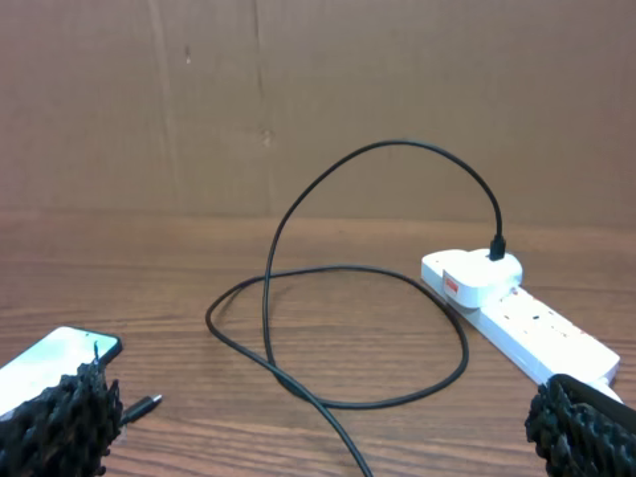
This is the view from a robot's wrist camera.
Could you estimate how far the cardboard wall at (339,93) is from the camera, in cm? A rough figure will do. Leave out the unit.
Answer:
57
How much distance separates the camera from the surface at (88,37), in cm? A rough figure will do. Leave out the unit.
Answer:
59
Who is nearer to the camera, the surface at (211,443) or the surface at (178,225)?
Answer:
surface at (211,443)
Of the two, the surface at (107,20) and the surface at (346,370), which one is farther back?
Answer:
surface at (107,20)
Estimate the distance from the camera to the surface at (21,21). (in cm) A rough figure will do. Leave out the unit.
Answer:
60
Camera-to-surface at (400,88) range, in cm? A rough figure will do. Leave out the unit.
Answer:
55
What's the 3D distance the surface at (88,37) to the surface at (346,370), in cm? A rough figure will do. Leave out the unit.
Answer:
56
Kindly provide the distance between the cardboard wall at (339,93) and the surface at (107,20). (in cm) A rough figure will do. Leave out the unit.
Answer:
32
